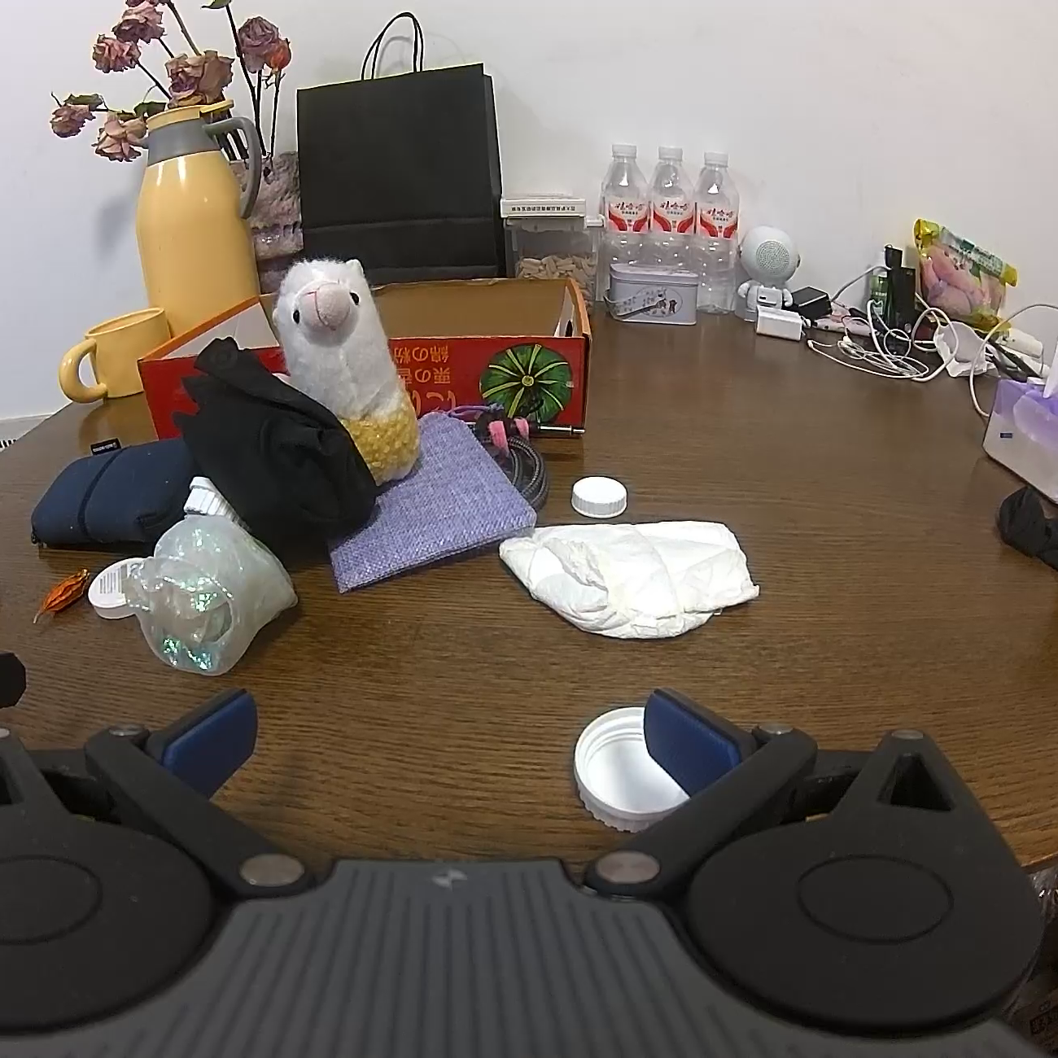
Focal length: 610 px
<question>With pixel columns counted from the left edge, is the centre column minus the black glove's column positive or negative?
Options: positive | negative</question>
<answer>positive</answer>
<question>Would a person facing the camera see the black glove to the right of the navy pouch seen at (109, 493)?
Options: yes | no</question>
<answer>no</answer>
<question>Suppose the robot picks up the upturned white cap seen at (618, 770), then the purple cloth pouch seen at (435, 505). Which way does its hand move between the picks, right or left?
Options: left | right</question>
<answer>left</answer>
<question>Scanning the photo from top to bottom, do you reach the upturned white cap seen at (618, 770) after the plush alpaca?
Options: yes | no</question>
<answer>yes</answer>
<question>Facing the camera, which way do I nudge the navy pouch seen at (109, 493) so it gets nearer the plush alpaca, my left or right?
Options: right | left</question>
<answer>left</answer>
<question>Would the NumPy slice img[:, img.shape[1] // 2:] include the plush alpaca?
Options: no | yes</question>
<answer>no</answer>
